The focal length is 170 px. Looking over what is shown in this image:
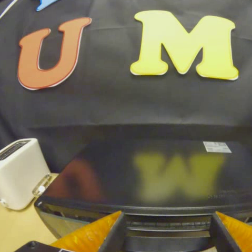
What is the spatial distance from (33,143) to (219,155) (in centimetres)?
49.6

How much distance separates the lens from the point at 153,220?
137 mm

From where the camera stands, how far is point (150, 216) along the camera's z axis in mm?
137

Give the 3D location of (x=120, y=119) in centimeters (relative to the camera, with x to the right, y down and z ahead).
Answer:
(-1.9, -2.3, 53.3)

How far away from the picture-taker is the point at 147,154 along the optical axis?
0.882 ft

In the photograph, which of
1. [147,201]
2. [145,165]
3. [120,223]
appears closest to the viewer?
[120,223]

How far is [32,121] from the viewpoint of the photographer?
568 millimetres

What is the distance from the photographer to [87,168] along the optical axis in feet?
0.781

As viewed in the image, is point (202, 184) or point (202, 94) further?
point (202, 94)

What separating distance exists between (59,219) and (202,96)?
0.506m

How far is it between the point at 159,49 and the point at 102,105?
0.266 metres

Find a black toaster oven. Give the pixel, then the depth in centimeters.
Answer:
(166, 174), 20.4 centimeters

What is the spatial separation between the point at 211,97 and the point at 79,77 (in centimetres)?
42.7

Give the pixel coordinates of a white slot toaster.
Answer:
(14, 172)

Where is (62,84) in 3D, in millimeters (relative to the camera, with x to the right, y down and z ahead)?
(-221, -165, 532)

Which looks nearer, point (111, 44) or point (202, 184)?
point (202, 184)

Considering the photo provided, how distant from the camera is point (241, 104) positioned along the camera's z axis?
457 millimetres

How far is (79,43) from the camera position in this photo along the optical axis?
495 mm

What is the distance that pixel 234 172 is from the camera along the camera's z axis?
0.189 meters
